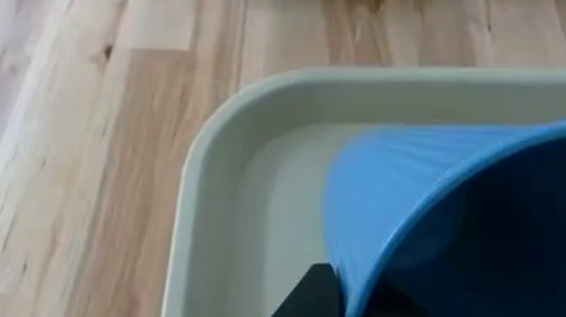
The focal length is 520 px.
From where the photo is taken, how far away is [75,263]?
0.237 meters

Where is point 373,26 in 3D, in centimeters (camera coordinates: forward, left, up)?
(31.0, -5.4, 7.8)

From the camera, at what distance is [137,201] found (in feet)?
0.830

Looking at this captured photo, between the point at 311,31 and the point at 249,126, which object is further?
the point at 311,31

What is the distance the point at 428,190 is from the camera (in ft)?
0.263

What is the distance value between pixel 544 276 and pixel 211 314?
13.1 centimetres

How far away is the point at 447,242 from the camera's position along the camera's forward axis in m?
0.168

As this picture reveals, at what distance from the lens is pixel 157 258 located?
23.6 centimetres

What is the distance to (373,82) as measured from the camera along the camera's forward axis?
0.845ft

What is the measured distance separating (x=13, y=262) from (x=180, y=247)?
0.085m

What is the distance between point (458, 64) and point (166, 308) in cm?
20.3

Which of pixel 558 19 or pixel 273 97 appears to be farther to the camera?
pixel 558 19

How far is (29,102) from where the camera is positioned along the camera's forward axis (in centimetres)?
29.1

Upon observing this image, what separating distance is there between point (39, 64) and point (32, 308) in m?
0.147

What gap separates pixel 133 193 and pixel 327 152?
0.322ft

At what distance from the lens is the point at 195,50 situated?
0.307 m

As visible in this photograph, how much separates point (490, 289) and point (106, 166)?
0.637ft

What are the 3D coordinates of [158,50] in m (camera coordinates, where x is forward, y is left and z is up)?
(0.308, 0.072, 0.062)

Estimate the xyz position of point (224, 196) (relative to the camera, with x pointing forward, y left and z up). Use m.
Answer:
(0.241, 0.027, -0.018)

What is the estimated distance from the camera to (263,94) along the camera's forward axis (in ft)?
0.841

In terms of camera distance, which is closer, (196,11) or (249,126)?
(249,126)
